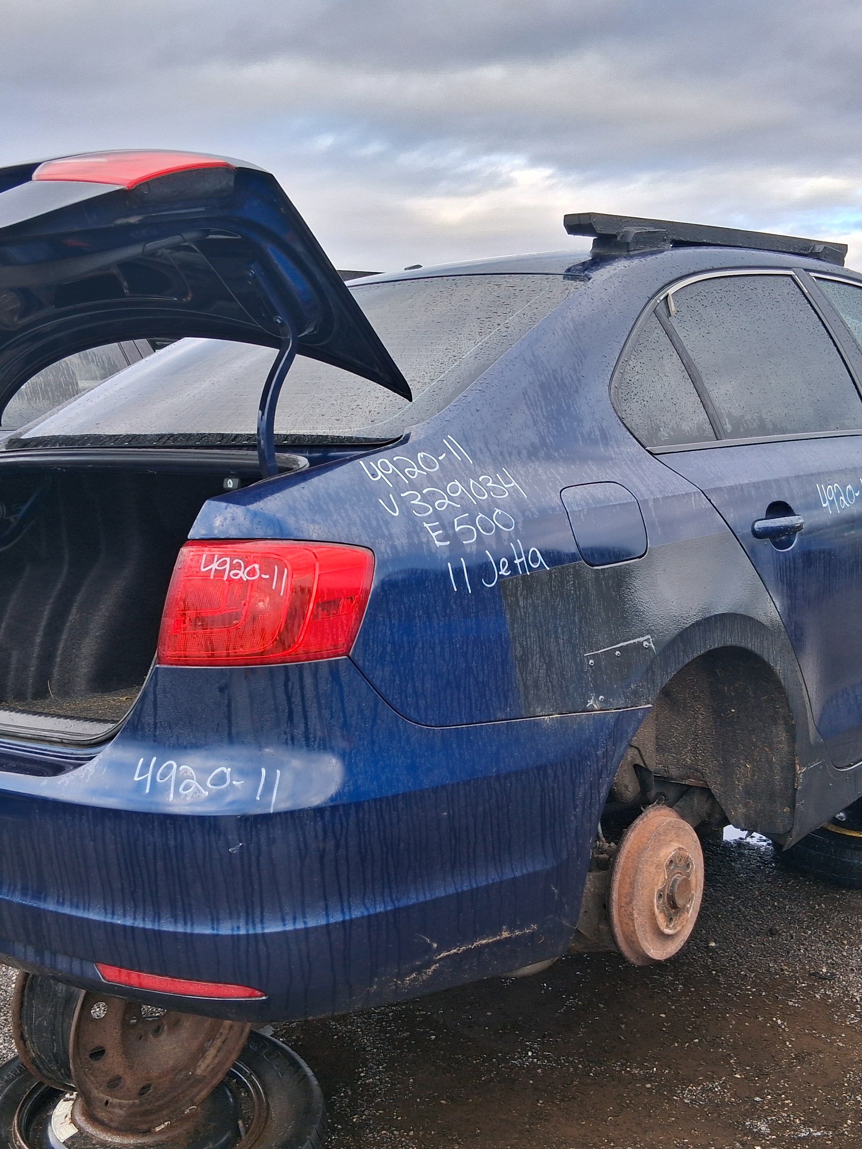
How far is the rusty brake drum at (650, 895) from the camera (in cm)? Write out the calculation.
Endpoints: (656, 805), (656, 962)
Physical span: about 29.1 cm
Span in pixels = 962 - 805 = 157 px
Focal length: about 1230 px
Distance from the camera = focal length * physical span / span in pixels = 1230 * 29.1 / 157 = 228.0 cm
